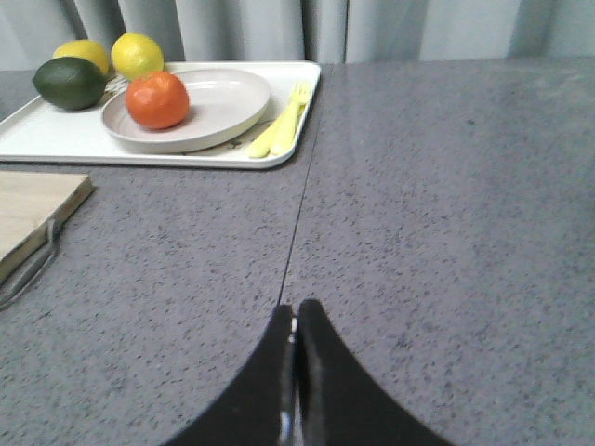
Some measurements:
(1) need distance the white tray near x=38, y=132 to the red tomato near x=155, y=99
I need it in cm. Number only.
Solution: 17.5
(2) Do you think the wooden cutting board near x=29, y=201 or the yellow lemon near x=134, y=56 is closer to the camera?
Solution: wooden cutting board
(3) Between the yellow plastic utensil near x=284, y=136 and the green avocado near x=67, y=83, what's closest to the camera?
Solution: yellow plastic utensil
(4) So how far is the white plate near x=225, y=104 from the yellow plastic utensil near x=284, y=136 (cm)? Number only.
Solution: 14.1
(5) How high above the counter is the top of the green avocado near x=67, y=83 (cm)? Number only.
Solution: 6.4
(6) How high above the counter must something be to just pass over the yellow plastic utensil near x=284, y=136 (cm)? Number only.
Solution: 1.6
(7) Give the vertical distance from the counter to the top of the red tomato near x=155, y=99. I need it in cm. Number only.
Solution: 6.4
